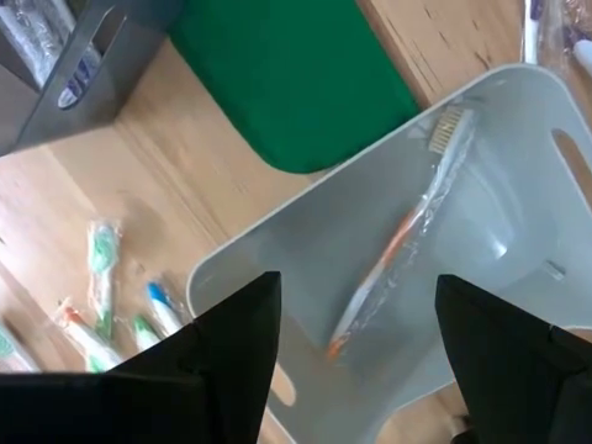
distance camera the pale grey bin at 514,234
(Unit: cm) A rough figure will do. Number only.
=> 24
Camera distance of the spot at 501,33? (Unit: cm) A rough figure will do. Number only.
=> 22
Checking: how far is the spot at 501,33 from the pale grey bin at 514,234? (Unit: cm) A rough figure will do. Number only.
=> 12
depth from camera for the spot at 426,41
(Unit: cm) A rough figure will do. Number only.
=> 23
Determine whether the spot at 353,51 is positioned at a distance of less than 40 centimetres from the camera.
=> yes
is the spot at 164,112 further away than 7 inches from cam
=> yes
